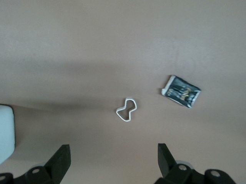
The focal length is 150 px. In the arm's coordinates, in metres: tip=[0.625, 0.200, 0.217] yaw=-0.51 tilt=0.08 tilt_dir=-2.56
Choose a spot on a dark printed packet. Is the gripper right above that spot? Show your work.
Dark printed packet: pixel (180, 92)
Going straight down, the gripper lands at: (122, 100)
Error right in the image ≈ 0.136 m
Error up in the image ≈ 0.026 m
Image right, in the arm's axes = (cos(yaw), sin(yaw)) = (cos(-0.51), sin(-0.51)) = (0.873, -0.488)
Image up, in the arm's axes = (-sin(yaw), cos(yaw)) = (0.488, 0.873)
Move = error right · image right + error up · image up = 0.136 · (0.873, -0.488) + 0.026 · (0.488, 0.873) = (0.131, -0.044) m
Goal = tip + move = (0.625, 0.200) + (0.131, -0.044) = (0.756, 0.156) m
Distance to move = √(0.131² + (-0.044)²) = 0.138 m
Lined up (within 0.02 m)? 0.138 ≥ 0.02, so no
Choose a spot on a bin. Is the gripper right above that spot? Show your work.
Bin: pixel (6, 132)
Going straight down, the gripper lands at: (122, 100)
Error right in the image ≈ -0.285 m
Error up in the image ≈ -0.071 m
Image right, in the arm's axes = (cos(yaw), sin(yaw)) = (cos(-0.51), sin(-0.51)) = (0.873, -0.488)
Image up, in the arm's axes = (-sin(yaw), cos(yaw)) = (0.488, 0.873)
Move = error right · image right + error up · image up = -0.285 · (0.873, -0.488) + (-0.071) · (0.488, 0.873) = (-0.283, 0.077) m
Goal = tip + move = (0.625, 0.200) + (-0.283, 0.077) = (0.342, 0.277) m
Distance to move = √((-0.283)² + 0.077²) = 0.293 m
Lined up (within 0.02 m)? 0.293 ≥ 0.02, so no
